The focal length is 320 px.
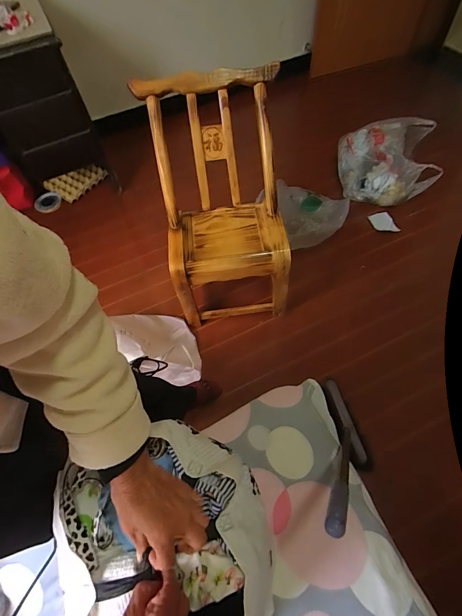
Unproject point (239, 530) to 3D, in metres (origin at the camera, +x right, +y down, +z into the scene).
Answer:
(0.011, 0.290, 0.423)

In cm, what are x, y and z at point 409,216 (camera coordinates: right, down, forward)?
(75.9, -38.9, 137.5)

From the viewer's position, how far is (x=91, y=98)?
1644 millimetres

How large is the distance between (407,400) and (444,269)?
51.4cm

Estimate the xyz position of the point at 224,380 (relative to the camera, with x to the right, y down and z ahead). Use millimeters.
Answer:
(-23, 256, 1149)

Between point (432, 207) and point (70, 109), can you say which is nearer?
point (70, 109)

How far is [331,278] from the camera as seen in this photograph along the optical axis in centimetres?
132.5

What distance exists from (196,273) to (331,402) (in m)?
0.57

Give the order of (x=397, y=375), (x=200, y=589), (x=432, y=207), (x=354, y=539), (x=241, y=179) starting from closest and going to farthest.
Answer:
(x=200, y=589) < (x=354, y=539) < (x=397, y=375) < (x=432, y=207) < (x=241, y=179)

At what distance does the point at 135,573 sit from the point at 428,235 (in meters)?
1.43

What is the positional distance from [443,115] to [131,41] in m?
1.54

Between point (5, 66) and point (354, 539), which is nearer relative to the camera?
point (354, 539)

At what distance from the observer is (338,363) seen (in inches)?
44.57

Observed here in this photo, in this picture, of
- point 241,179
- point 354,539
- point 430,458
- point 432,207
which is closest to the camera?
point 354,539

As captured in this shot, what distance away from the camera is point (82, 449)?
0.34 meters

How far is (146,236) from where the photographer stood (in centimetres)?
153.2

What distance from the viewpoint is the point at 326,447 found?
0.65 m

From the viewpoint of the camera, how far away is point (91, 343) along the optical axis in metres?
0.30

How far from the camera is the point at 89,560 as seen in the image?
42.0 cm

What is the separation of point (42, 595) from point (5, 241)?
0.68 m

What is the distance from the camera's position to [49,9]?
4.700 feet

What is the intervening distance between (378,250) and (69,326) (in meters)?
1.31
